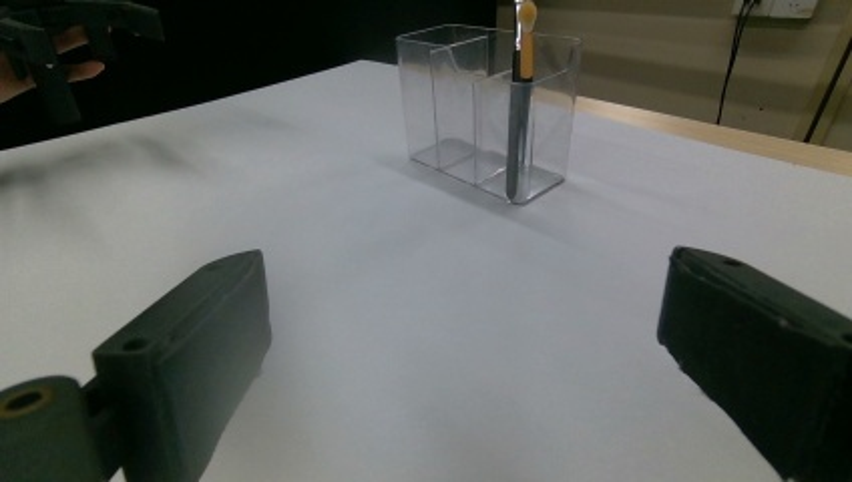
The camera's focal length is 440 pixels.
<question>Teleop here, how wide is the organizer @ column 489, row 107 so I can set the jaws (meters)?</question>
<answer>0.133 m, roughly.</answer>
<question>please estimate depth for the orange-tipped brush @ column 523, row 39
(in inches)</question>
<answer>Maybe 9.0 in.</answer>
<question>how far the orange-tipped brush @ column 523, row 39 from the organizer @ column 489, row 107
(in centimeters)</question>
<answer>5.9 cm or so.</answer>
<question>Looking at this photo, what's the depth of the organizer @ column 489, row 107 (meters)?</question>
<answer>Somewhere near 0.284 m.</answer>
